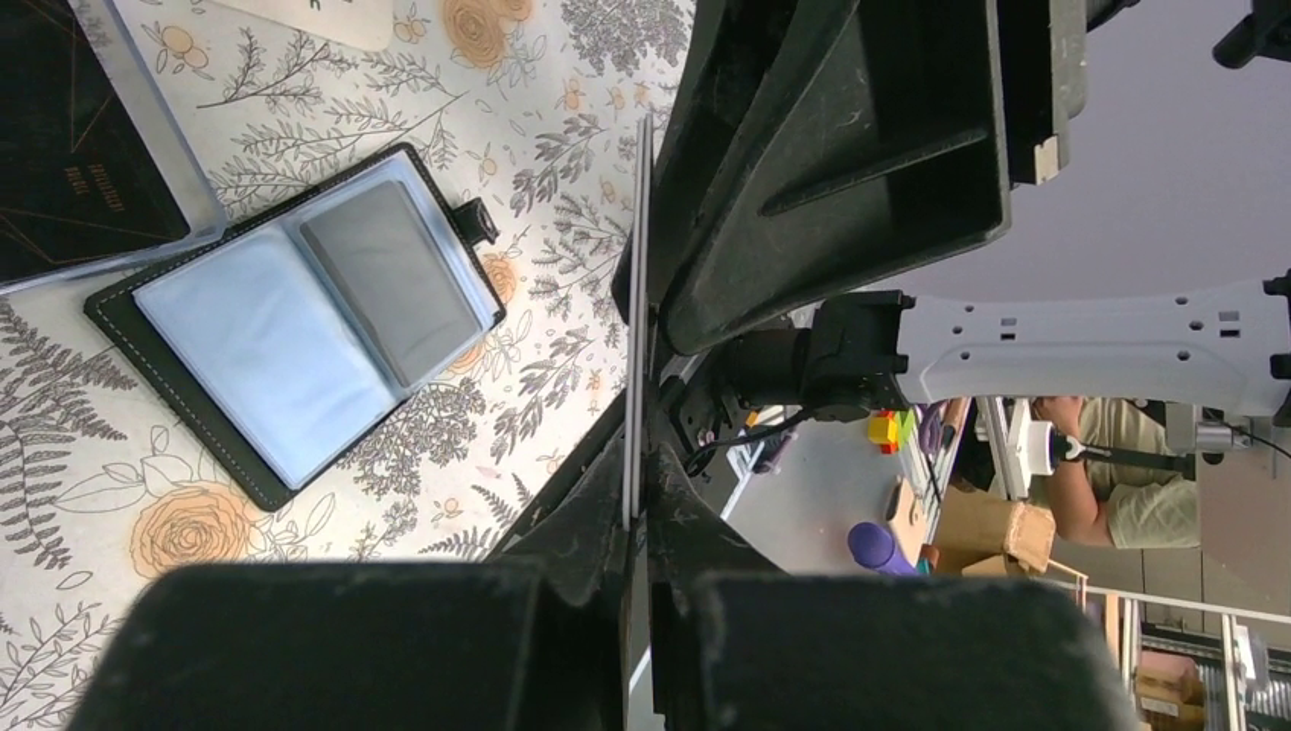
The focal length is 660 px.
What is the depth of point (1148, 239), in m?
0.639
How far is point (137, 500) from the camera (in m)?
0.239
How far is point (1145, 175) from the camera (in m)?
0.605
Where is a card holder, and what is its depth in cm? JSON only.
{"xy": [315, 252], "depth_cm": 28.0}
